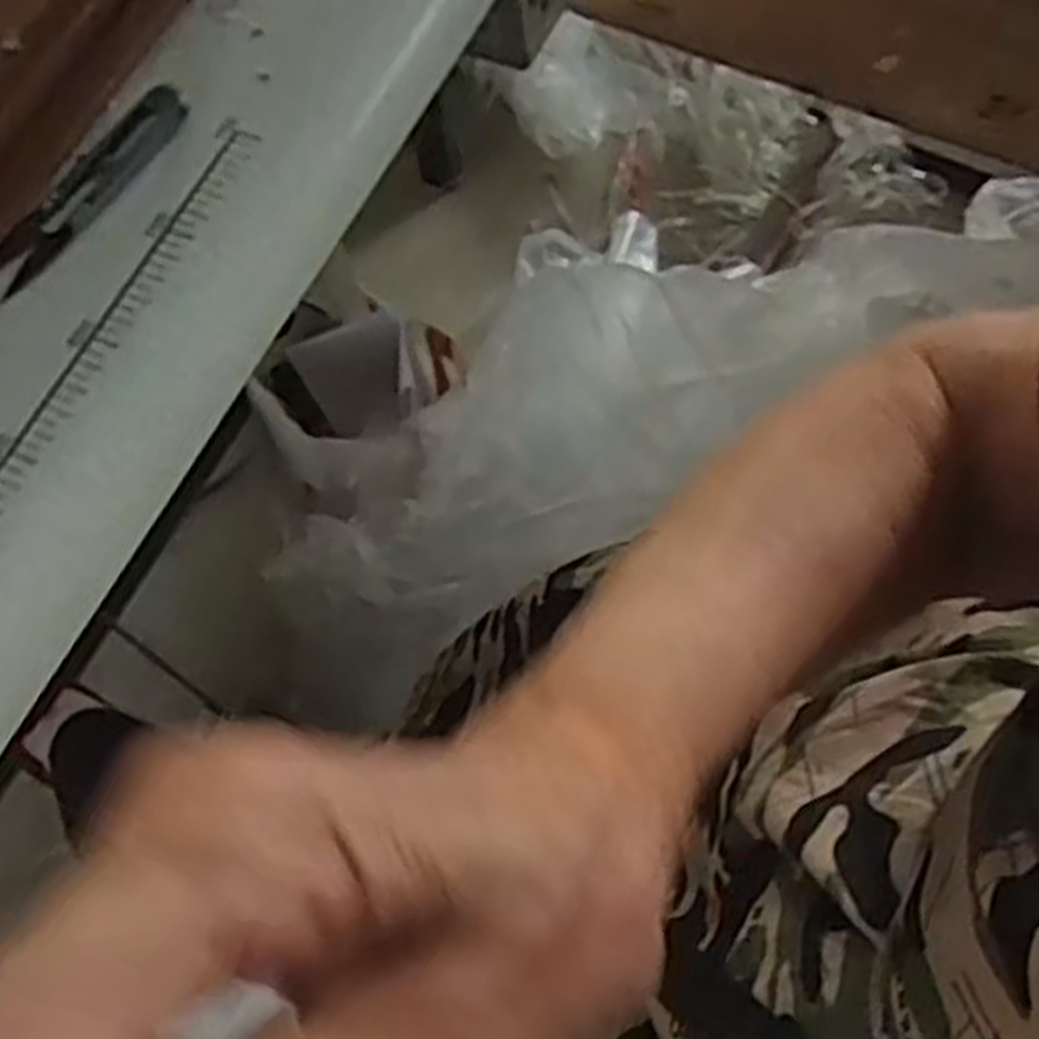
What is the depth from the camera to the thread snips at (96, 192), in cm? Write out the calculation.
Opposite edges: (189, 106), (3, 293)
True span across the view: about 9.9 cm
Span in pixels = sqrt((189 - 3)^2 + (293 - 106)^2) = 264 px
Focal length: about 1140 px
Distance from the camera = focal length * true span / span in pixels = 1140 * 9.9 / 264 = 42.8 cm
